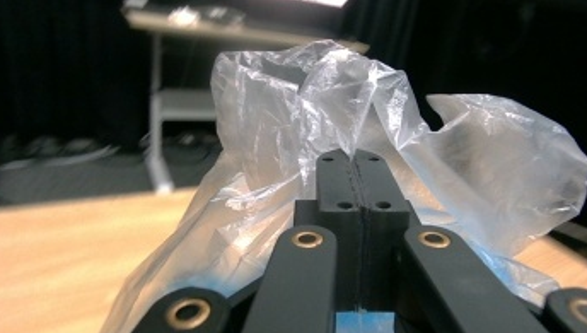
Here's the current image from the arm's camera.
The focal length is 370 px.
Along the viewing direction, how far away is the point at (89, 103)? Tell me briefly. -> Its depth is about 1.92 m.
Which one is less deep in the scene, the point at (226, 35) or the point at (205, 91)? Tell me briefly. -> It's the point at (226, 35).
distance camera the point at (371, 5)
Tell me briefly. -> About 2.12 m.
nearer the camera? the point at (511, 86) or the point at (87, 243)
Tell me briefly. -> The point at (87, 243), by the look of it.
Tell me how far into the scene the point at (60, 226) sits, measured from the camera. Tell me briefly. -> About 0.44 m from the camera.
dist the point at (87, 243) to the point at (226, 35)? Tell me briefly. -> Estimated: 1.22 m.
